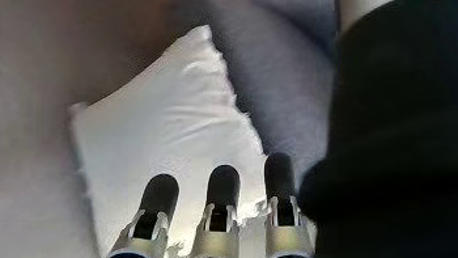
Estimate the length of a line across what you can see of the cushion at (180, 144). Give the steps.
Actual size ≈ 32.4 cm
Edge pixels: (88, 186), (245, 116)
Size in the image = √((245 − 88)² + (186 − 116)²) = 172 px
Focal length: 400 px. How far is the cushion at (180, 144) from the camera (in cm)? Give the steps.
Depth = focal length × actual size ÷ size in the image = 400 × 32.4 ÷ 172 = 75.3 cm
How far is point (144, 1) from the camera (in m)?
1.437
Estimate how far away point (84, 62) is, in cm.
103.2
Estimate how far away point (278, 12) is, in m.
1.161
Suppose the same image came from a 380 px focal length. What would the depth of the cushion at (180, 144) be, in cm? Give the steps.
Depth = focal length × actual size ÷ size in the image = 380 × 32.4 ÷ 172 = 71.6 cm
